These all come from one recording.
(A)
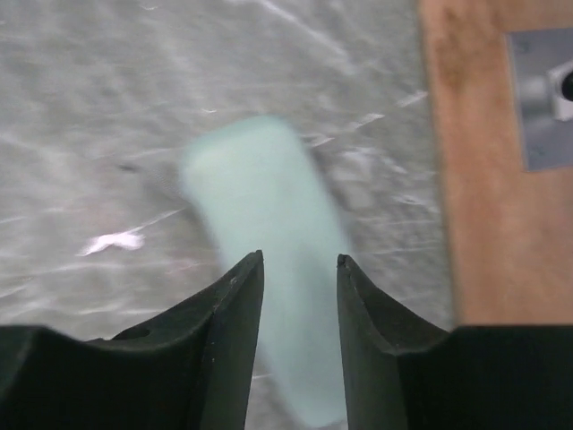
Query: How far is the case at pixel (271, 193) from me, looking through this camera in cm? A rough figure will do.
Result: Estimated at 21 centimetres.
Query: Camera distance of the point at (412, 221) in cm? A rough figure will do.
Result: Maybe 27 centimetres.
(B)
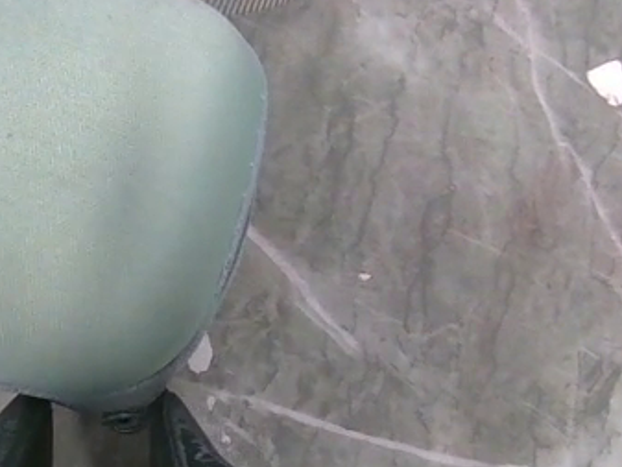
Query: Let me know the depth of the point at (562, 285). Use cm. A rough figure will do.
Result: I'd say 18 centimetres.
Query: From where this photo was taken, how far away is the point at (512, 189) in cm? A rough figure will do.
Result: The depth is 18 centimetres.
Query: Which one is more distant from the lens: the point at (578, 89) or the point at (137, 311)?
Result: The point at (578, 89) is the farther one.
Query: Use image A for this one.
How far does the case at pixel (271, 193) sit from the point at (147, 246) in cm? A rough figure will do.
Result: Best guess: 10 centimetres.
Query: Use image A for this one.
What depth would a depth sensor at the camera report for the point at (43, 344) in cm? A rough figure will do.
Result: Approximately 4 centimetres.
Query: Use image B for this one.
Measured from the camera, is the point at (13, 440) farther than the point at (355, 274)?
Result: no
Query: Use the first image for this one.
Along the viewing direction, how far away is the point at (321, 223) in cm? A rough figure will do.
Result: That's 22 centimetres.
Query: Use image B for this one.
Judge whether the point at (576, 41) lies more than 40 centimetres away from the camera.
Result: no
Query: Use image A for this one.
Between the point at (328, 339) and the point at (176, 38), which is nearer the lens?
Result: The point at (328, 339) is nearer.
